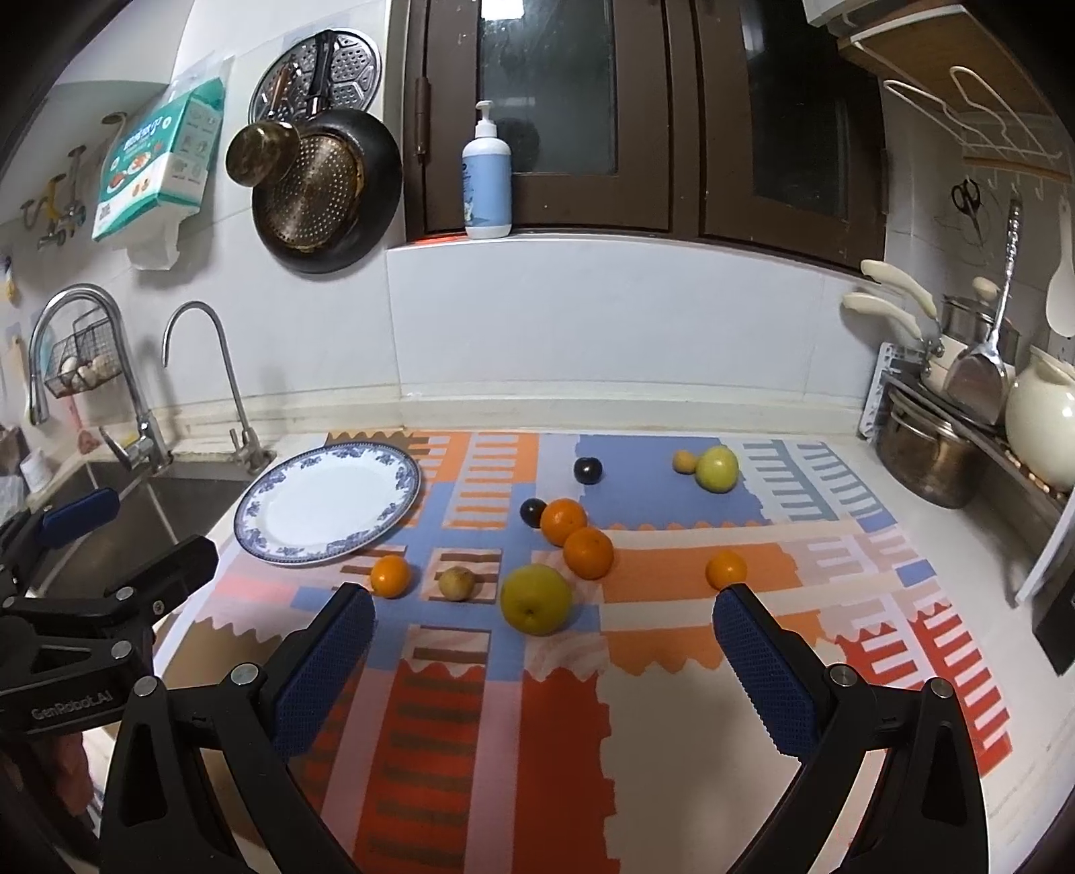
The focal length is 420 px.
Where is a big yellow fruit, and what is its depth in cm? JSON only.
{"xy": [535, 598], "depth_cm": 26.1}
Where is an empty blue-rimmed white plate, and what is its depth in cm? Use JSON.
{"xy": [266, 514], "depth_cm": 38.0}
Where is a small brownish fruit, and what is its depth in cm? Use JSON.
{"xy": [457, 581], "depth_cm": 29.5}
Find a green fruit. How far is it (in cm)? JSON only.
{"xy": [717, 468], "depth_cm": 40.9}
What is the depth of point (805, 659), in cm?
6.8
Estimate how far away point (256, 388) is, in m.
0.544
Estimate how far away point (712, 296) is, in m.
0.471
